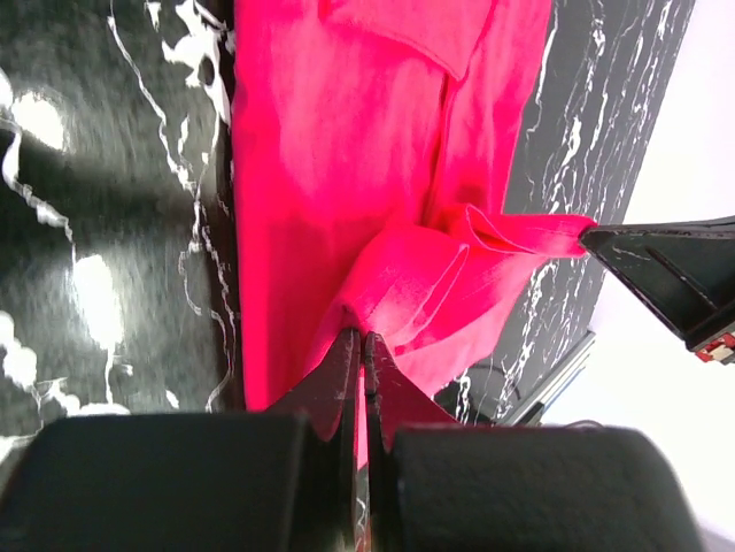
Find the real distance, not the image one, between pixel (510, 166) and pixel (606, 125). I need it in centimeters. roughly 21.4 centimeters
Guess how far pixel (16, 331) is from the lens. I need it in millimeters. Somewhere near 141 millimeters.
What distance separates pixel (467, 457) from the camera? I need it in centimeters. Approximately 3.1 centimeters.
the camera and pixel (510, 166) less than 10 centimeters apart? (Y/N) N.
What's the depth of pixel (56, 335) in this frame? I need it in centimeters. Roughly 15.0 centimeters from the viewpoint.
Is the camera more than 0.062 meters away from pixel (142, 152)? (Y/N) Y.
